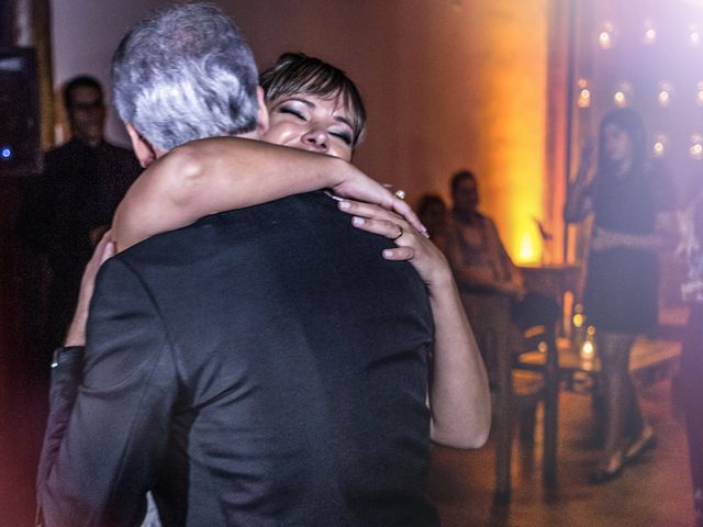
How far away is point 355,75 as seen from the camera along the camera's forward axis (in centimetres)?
581

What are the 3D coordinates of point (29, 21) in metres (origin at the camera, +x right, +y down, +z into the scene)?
(-1.02, -0.76, 2.76)

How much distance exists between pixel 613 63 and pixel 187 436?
8193 millimetres

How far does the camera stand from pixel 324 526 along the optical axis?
968 mm

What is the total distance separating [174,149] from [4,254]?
5.25 feet

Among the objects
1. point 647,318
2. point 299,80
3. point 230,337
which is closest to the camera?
point 230,337

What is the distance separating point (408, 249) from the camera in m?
1.11

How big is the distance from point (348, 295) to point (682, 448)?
13.1ft

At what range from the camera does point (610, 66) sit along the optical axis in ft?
27.4

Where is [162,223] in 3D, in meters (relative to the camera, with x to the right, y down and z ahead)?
(-0.22, -0.05, 1.01)

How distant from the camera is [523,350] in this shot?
13.2ft

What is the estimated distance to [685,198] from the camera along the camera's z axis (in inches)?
324

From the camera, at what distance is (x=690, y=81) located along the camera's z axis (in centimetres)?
845

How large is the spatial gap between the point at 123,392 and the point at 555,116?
7.56 metres

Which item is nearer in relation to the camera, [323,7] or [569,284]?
[569,284]

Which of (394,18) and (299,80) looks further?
(394,18)

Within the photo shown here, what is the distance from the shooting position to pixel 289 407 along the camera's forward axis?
933 millimetres

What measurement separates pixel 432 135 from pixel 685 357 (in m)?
3.78

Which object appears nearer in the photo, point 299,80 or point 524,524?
point 299,80

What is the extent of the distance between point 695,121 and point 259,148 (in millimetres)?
8144

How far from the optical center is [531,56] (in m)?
7.82

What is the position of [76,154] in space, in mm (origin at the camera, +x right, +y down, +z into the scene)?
(-1007, -400, 3205)

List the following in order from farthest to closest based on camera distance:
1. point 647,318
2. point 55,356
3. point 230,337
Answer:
point 647,318
point 55,356
point 230,337
